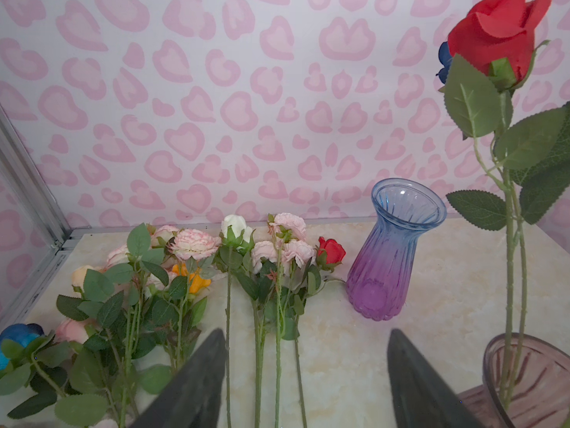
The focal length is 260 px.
Is the gripper's right side, from the camera's view, the side facing the ribbed pink vase @ (551,378)?

Yes.

After turning the printed photo 180 degrees, which side of the small red rose @ (331,247) is the ribbed pink vase @ (551,378) on, right or left?

Left.

With fake shallow focus locked on the nearest part of the scene, which of the ribbed pink vase @ (551,378) or the small red rose @ (331,247) would look crisper?

The ribbed pink vase.

If the gripper closed right now aiming at the small red rose @ (331,247), on which side of the gripper, from the camera's view, would the small red rose @ (331,247) be left behind, right or left?

Right.

